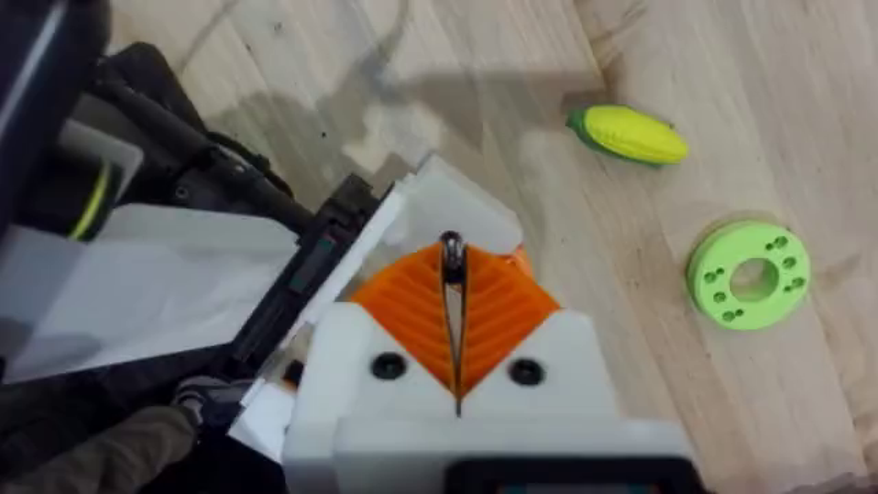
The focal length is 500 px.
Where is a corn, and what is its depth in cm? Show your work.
Location: (629, 133)
Endpoints: (569, 114), (688, 153)
Size in the image = √((688 - 569)² + (153 - 114)²) = 125 px
True size ≈ 9.2 cm
Distance = focal length × true size / size in the image = 500 × 9.2 / 125 = 36.8 cm
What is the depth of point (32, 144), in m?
0.10
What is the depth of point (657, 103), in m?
0.38
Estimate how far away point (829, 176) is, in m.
0.39
